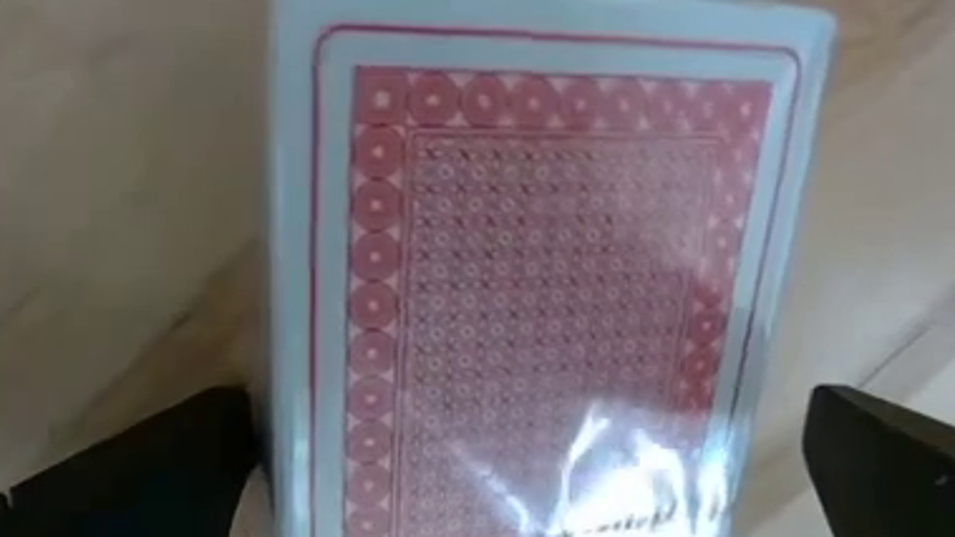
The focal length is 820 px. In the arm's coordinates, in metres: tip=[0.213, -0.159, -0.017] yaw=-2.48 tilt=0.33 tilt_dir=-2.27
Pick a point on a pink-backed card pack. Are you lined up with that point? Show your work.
Pink-backed card pack: pixel (532, 303)
Spot straight below the gripper: (531, 427)
Error right in the image: about -0.002 m
Error up in the image: about 0.018 m
Image right, in the arm's axes = (cos(yaw), sin(yaw)) = (cos(-2.48), sin(-2.48)) = (-0.789, -0.614)
Image up, in the arm's axes = (-sin(yaw), cos(yaw)) = (0.614, -0.789)
Move = error right * image right + error up * image up = -0.002 * (-0.789, -0.614) + 0.018 * (0.614, -0.789) = (0.013, -0.013) m
Target = tip + move = (0.213, -0.159) + (0.013, -0.013) = (0.226, -0.172) m
Length of the move = sqrt(0.013^2 + (-0.013)^2) = 0.018 m
Lined up (within 0.02 m)? 0.018 < 0.02, so yes
